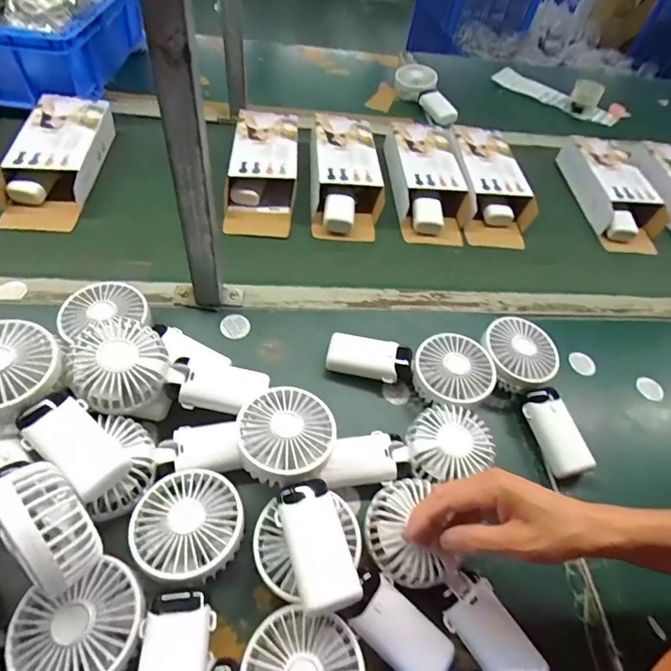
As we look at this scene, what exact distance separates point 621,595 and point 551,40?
2738mm

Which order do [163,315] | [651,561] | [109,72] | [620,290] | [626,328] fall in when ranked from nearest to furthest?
[651,561] → [163,315] → [626,328] → [620,290] → [109,72]

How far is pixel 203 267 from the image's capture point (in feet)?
1.560

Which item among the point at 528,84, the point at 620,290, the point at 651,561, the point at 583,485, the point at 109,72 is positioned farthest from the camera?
the point at 528,84

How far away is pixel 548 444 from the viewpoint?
18.14 inches

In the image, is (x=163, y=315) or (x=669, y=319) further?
(x=669, y=319)

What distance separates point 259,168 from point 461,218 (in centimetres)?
32.2

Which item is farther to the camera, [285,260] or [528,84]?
[528,84]

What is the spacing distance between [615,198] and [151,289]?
71.7 cm

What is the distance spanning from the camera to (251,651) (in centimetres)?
32.0

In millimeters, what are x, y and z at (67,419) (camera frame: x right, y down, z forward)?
(-225, 70, 368)

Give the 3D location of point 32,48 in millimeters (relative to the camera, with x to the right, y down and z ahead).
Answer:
(-430, -408, 622)

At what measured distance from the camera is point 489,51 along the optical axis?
219.4cm

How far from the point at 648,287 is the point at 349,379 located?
0.518 meters

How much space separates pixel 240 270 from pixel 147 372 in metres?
0.217

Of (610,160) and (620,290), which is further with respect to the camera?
(610,160)

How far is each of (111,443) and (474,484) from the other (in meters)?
0.307

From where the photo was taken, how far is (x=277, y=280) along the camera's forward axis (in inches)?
23.55

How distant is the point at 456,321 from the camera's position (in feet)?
1.894

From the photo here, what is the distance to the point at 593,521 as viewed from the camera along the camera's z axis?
0.319 metres

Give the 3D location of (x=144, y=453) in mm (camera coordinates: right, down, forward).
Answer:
(-173, 107, 397)

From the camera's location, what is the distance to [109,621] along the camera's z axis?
0.318 meters

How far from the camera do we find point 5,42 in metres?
0.614
